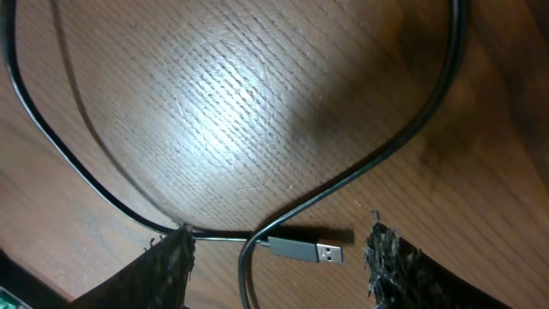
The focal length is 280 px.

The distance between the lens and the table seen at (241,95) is 0.123 m.
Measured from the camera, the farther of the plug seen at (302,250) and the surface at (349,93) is the plug seen at (302,250).
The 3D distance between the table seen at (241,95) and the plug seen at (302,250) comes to 0.085 m.
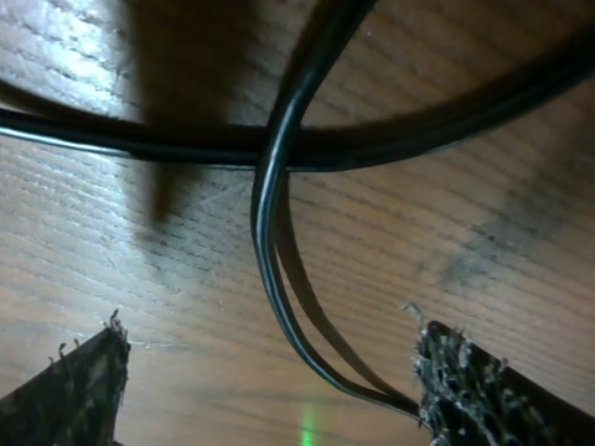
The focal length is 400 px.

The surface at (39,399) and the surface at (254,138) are 0.057 m apart.
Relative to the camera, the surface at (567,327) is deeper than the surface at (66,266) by 0.020 m.
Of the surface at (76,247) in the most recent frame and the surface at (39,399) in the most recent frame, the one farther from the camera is the surface at (76,247) in the most recent frame.
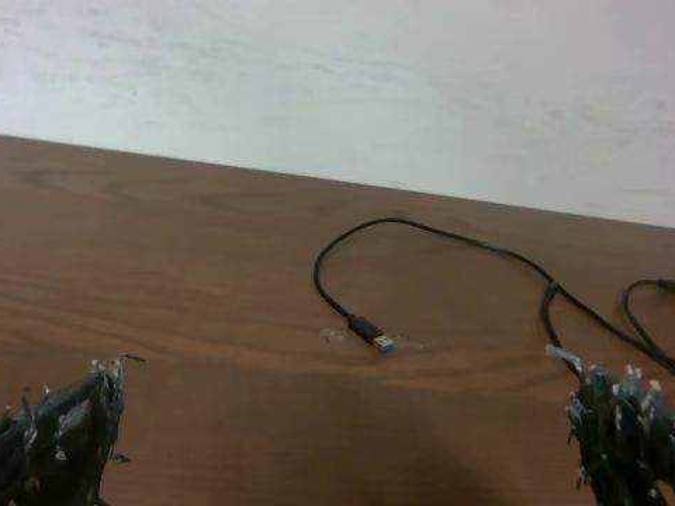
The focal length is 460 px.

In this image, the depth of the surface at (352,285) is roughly 0.424 m.
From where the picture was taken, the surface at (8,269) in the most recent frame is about 0.372 m away.
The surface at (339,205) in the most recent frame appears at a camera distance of 0.560 m.
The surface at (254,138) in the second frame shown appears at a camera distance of 0.072 m.
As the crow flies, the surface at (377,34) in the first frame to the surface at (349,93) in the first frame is 0.023 m.
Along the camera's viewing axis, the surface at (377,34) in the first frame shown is 0.097 m out.
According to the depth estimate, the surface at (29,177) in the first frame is 0.204 m from the camera.
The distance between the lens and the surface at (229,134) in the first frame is 0.135 m.
